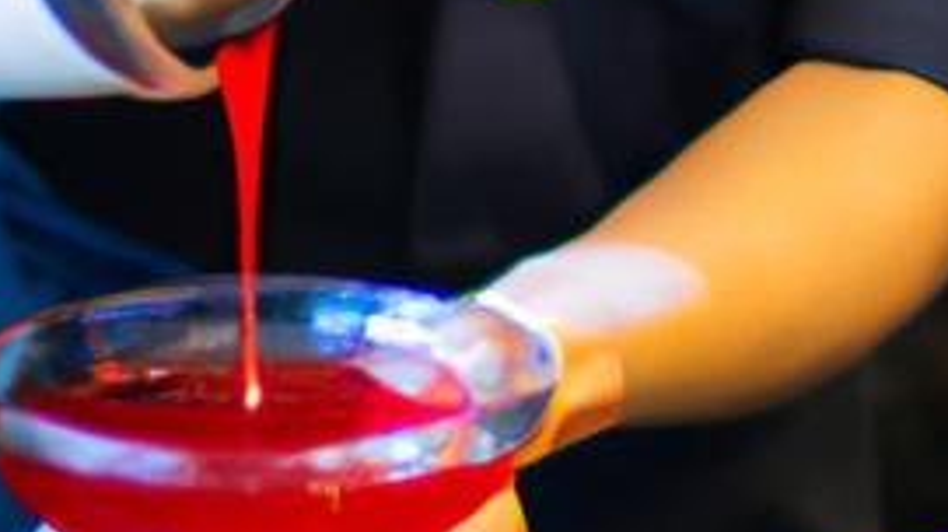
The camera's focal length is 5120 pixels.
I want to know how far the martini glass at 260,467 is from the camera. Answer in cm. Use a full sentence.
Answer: Measured from the camera, the martini glass at 260,467 is 97.4 centimetres away.
